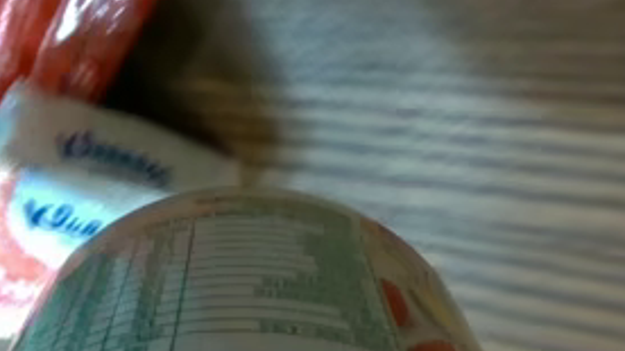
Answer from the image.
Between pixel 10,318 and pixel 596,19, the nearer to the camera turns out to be pixel 596,19.
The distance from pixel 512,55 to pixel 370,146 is 0.036 m.
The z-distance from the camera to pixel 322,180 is 0.167 m.
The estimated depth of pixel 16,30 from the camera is 0.148 m.
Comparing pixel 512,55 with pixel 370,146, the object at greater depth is pixel 370,146.
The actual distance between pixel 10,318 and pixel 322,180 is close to 0.089 m.
